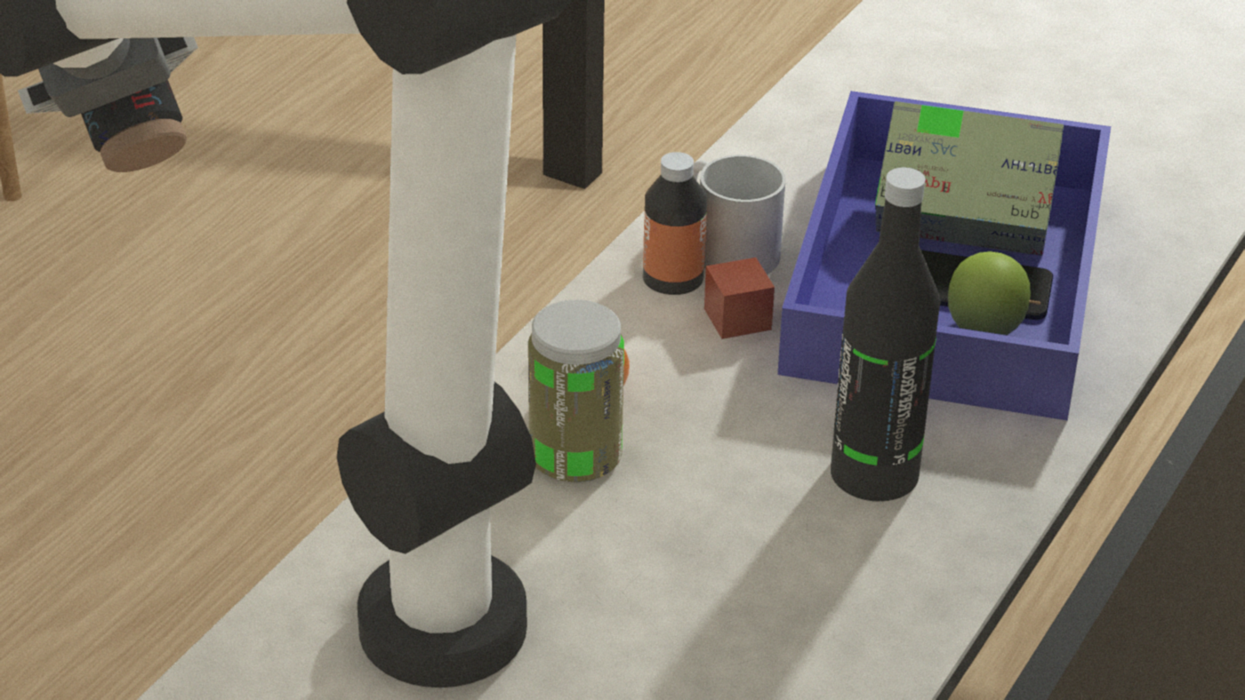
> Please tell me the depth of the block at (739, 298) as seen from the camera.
216 cm.
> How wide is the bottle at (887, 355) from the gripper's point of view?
7 cm.
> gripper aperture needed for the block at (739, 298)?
7 cm.
